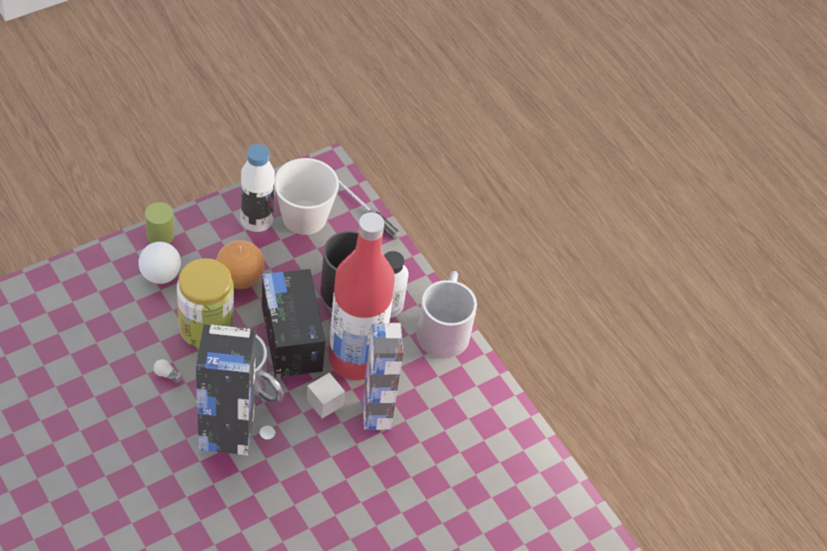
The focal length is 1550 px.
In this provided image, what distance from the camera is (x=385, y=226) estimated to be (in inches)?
88.44

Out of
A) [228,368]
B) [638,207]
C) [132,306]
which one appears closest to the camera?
[228,368]

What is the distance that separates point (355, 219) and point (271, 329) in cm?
27.6

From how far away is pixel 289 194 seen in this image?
7.388ft

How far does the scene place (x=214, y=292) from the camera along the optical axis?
202.4 centimetres

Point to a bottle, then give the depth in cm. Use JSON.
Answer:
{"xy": [257, 189], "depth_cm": 215.8}

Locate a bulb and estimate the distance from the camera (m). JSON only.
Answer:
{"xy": [166, 370], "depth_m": 2.061}

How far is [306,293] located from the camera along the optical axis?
82.13 inches

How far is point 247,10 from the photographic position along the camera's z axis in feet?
10.966

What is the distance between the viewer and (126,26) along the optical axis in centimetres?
328.2

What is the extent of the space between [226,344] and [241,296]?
0.294 metres

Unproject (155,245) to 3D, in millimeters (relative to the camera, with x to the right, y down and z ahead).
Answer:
(-356, -41, 2135)

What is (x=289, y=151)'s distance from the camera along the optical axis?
10.234 ft

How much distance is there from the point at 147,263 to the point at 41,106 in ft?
3.688

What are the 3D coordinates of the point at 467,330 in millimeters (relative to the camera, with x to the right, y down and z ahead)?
(73, 74, 2102)

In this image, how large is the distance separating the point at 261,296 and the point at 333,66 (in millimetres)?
1197

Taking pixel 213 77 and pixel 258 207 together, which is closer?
pixel 258 207

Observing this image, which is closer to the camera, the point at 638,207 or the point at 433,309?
the point at 433,309

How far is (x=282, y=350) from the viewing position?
2.041 m
